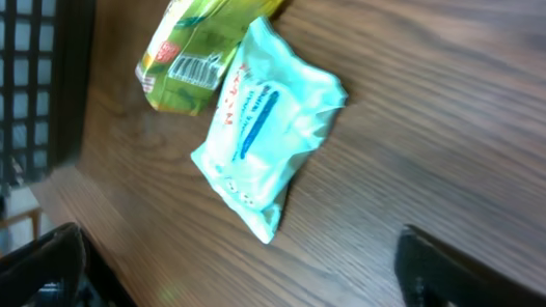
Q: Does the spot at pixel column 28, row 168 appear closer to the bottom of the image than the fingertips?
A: no
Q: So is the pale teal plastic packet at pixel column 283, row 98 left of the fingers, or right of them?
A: right
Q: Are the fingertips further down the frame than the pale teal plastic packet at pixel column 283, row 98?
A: yes
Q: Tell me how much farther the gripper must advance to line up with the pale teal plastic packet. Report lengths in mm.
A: 110 millimetres
